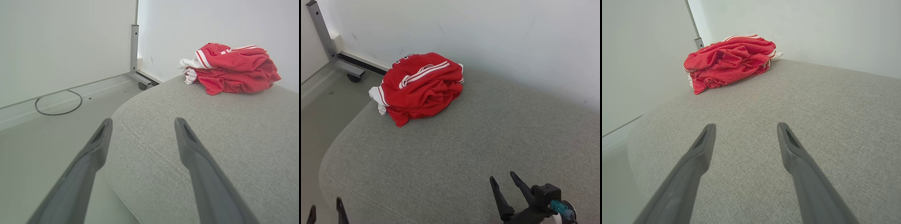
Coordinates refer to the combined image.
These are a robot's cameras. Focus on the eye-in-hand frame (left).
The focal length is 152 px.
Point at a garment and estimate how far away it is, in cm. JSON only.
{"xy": [231, 68], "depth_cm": 33.0}
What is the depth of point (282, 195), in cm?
19.7
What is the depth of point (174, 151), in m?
0.255
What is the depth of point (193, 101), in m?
0.346
